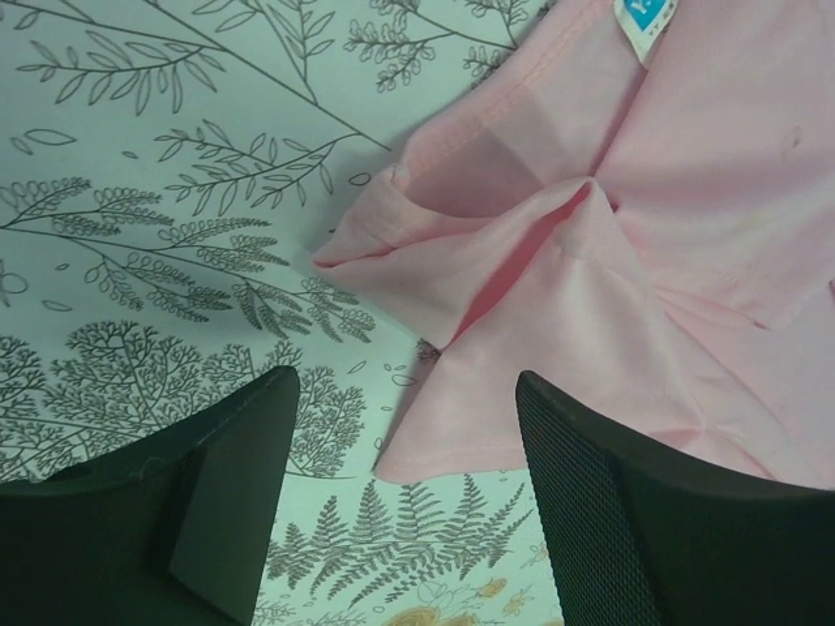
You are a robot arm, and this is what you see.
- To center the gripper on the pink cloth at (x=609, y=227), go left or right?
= right
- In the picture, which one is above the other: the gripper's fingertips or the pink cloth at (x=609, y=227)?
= the pink cloth at (x=609, y=227)
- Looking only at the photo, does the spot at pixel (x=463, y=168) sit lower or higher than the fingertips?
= higher
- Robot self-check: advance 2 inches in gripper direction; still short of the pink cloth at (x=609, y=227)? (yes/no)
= no
